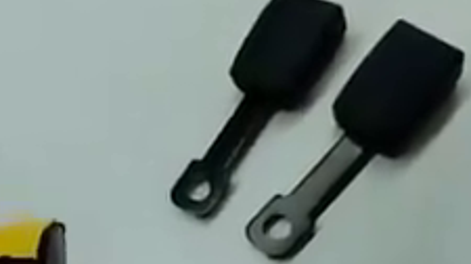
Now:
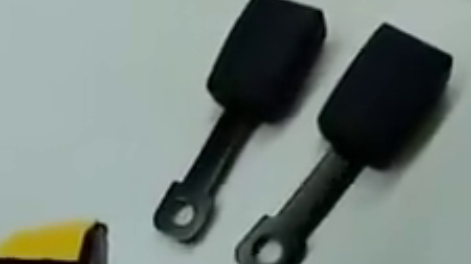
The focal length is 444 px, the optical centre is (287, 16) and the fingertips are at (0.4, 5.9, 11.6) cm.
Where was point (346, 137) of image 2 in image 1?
[359, 125]
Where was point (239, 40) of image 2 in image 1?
[262, 32]
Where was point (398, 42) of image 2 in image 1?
[413, 38]
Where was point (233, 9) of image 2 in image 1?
[258, 3]
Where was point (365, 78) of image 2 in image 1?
[379, 70]
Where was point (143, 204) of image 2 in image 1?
[163, 181]
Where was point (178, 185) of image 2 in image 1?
[197, 163]
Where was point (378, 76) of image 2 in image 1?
[392, 69]
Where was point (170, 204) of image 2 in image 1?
[188, 181]
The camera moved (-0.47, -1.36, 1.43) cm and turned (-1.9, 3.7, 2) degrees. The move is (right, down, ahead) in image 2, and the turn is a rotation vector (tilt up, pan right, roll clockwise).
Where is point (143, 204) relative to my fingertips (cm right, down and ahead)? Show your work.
In image 1: (163, 181)
Lens distortion: too large to triangulate
Depth: about 22.4 cm
Right of the camera: about -8.1 cm
Down from the camera: about 10.6 cm
Offset = (right, down, depth) - fingertips = (-8.1, 10.6, 22.4) - (0.4, 5.9, 11.6) = (-8.5, 4.7, 10.8) cm
If I closed now, would that point be between the fingertips? no
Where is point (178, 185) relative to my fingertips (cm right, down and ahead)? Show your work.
In image 1: (197, 163)
Lens distortion: too large to triangulate
Depth: about 22.3 cm
Right of the camera: about -5.9 cm
Down from the camera: about 9.2 cm
Offset = (right, down, depth) - fingertips = (-5.9, 9.2, 22.3) - (0.4, 5.9, 11.6) = (-6.3, 3.3, 10.7) cm
If I closed now, would that point be between the fingertips? no
